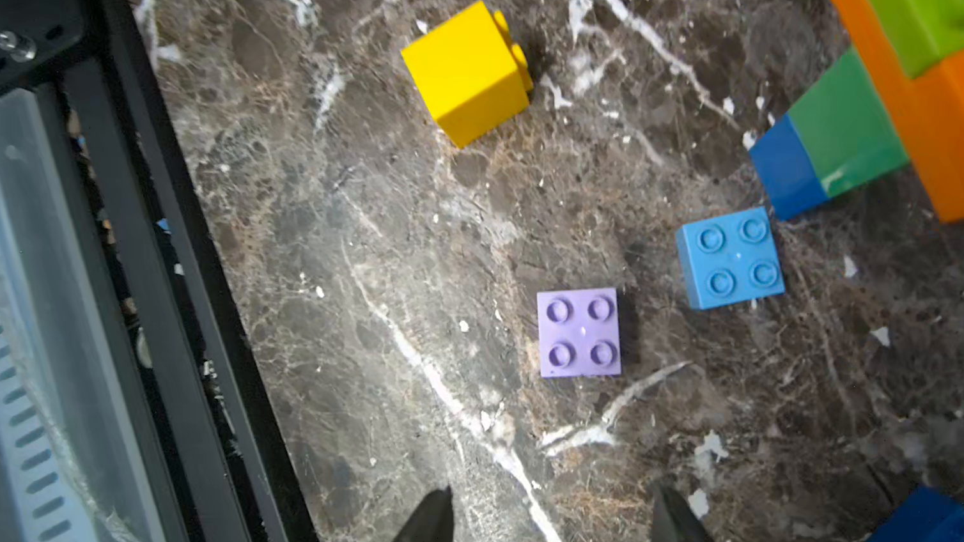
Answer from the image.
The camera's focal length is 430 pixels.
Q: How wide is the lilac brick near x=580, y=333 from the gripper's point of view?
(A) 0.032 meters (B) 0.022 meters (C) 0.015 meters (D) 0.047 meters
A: A
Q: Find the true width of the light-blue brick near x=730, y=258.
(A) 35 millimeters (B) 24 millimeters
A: A
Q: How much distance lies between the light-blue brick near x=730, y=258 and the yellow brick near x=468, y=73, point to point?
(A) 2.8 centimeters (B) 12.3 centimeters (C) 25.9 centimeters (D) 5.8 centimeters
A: B
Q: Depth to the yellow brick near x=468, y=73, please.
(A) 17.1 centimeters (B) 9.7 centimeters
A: A
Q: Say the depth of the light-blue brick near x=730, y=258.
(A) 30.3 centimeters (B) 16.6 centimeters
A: B
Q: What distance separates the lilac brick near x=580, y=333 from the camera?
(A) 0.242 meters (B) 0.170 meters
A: B
